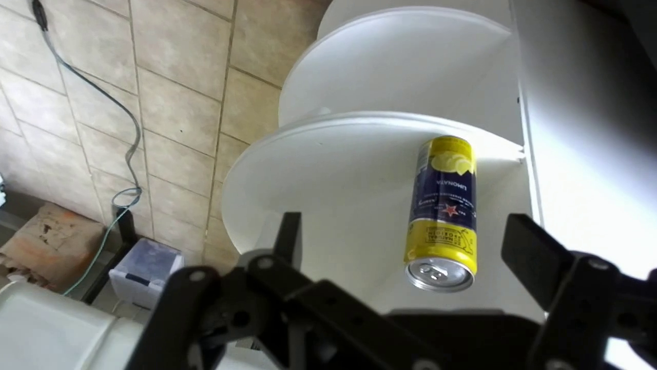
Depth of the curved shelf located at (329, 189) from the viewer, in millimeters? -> It's 487 mm away.
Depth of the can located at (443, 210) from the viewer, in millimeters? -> It's 310 mm away.
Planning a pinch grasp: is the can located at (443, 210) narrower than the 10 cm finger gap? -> Yes.
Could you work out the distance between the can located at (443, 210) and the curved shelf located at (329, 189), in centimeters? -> That's roughly 20.2 cm.
